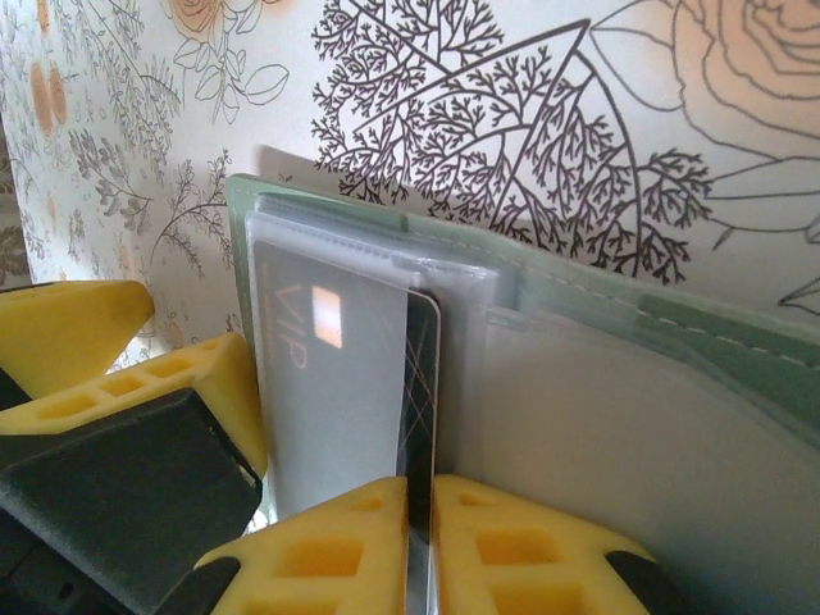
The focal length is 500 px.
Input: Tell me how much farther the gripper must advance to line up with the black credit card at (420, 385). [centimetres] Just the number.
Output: 0.8
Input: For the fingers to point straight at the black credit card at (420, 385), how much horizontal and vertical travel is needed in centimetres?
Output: right 0.0, then up 2.0
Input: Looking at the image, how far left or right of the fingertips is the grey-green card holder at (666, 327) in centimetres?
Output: right 3.1
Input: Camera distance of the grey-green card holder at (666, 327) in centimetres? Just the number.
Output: 6.3
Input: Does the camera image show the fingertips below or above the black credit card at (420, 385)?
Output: below
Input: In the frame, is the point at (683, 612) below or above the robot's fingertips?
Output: below
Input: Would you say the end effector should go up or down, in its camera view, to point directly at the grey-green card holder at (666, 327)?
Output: up
